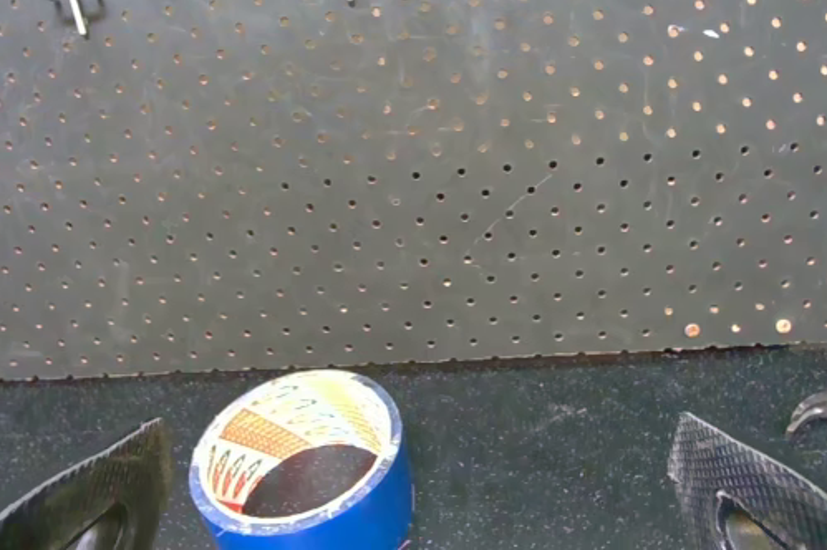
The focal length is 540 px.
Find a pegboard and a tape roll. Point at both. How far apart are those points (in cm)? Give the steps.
Pegboard: pixel (584, 153), depth ≈ 29.9 cm
Tape roll: pixel (300, 461), depth ≈ 28.6 cm
Gap in the image plane ≈ 22.5 cm
Depth gap = 29.9 - 28.6 = 1.3 cm
Distance = √(gap in the image plane² + depth gap²) = √(22.5² + 1.3²) = 22.5 cm
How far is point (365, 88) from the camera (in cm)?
29.9
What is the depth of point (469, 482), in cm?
26.3
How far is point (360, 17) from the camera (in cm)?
29.0
